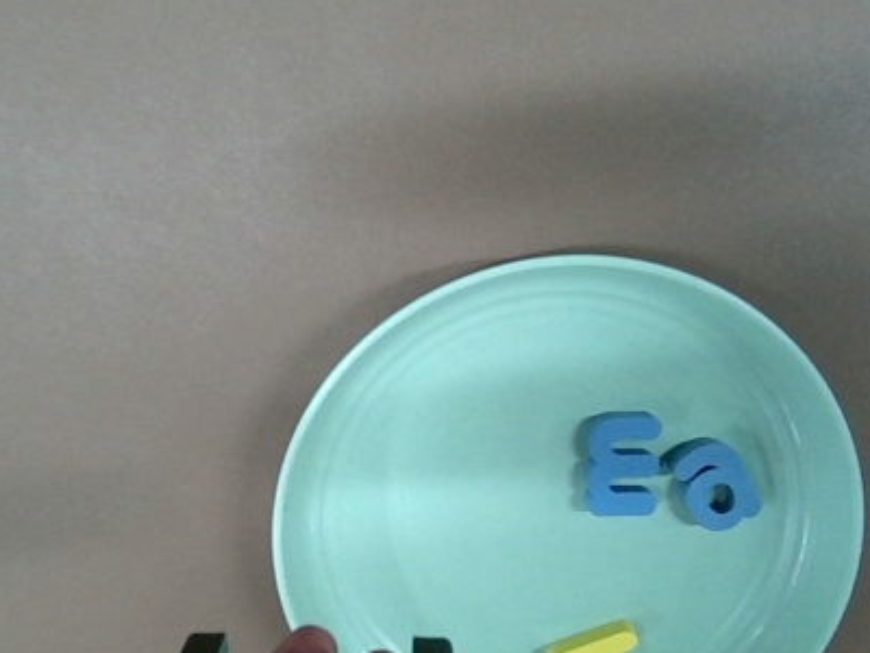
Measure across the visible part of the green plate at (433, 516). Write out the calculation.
Actual size: about 19.6 cm
Edge pixels: (328, 379), (834, 627)
Size in the image = sqrt((834 - 328)^2 + (627 - 379)^2) = 564 px
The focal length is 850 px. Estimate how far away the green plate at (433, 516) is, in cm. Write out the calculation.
Distance = focal length * actual size / size in the image = 850 * 19.6 / 564 = 29.5 cm
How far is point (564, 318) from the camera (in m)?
0.284
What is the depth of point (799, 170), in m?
0.278
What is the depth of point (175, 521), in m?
0.322
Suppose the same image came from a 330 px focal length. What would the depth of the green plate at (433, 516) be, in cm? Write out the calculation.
Distance = focal length * actual size / size in the image = 330 * 19.6 / 564 = 11.5 cm
